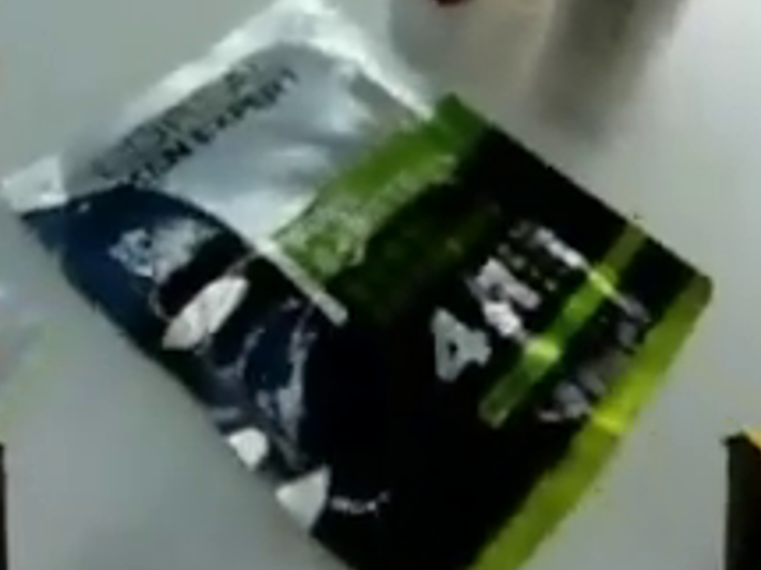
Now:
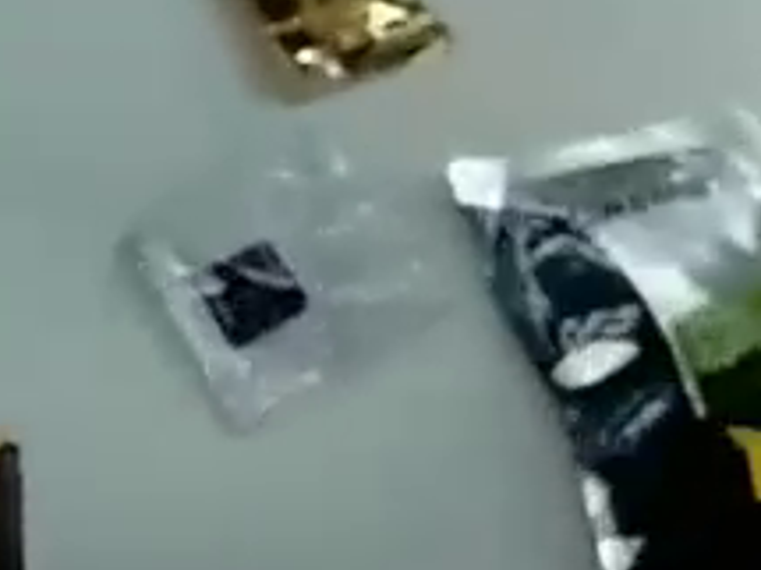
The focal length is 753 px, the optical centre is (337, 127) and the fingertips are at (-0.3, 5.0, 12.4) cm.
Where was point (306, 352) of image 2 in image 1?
out of view
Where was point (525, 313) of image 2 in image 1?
[117, 294]
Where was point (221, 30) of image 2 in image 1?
out of view
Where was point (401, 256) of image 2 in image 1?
out of view
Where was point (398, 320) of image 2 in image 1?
out of view
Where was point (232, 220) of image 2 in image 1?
out of view
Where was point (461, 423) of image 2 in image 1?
[91, 425]
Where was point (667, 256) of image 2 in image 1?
[251, 176]
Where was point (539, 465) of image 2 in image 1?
[183, 436]
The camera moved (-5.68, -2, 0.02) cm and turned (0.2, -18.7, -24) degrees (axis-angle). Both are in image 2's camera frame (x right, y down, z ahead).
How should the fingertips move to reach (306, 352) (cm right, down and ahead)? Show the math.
In image 1: out of view, so can't triangulate
Depth by eye ≈ 17.5 cm
Right of the camera ≈ -0.8 cm
Down from the camera ≈ 5.4 cm
From the fingertips = (right, down, depth) - fingertips = (-0.8, 5.4, 17.5) - (-0.3, 5.0, 12.4) = (-0.5, 0.4, 5.1) cm
If I closed now, would that point be between the fingertips? no
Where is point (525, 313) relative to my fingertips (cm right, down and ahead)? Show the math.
In image 1: (117, 294)
Lens distortion: too large to triangulate
Depth by eye ≈ 18.3 cm
Right of the camera ≈ 4.8 cm
Down from the camera ≈ 4.7 cm
From the fingertips = (right, down, depth) - fingertips = (4.8, 4.7, 18.3) - (-0.3, 5.0, 12.4) = (5.1, -0.3, 5.9) cm
If I closed now, would that point be between the fingertips? no
